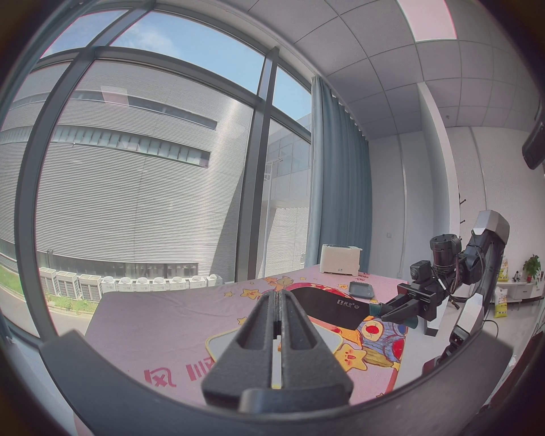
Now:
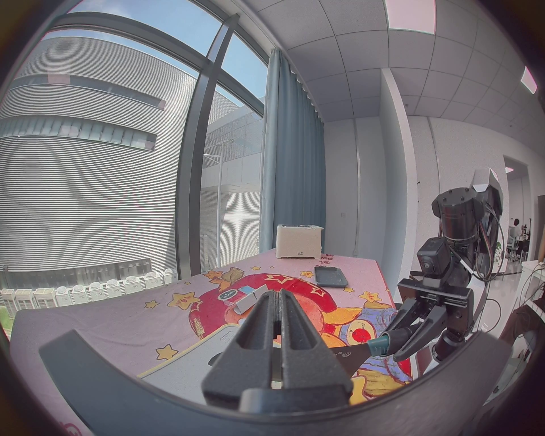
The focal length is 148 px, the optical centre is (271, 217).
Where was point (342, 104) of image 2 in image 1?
[385, 121]
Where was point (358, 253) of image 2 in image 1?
[402, 275]
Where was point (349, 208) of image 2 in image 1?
[395, 228]
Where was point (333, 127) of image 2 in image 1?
[377, 144]
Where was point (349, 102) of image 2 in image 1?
[391, 119]
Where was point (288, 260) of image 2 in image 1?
[329, 274]
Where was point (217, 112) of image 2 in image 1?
[271, 144]
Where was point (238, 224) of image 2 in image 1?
[287, 241]
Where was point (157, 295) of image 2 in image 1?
[231, 289]
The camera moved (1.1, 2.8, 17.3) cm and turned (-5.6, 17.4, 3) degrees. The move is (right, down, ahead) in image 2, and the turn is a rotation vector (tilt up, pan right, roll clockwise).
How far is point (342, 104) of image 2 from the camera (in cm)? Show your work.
In image 1: (385, 121)
Lens distortion: too large to triangulate
Estimated depth ≈ 225.5 cm
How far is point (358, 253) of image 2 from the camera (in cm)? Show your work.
In image 1: (402, 275)
Lens distortion: too large to triangulate
Estimated depth ≈ 280.8 cm
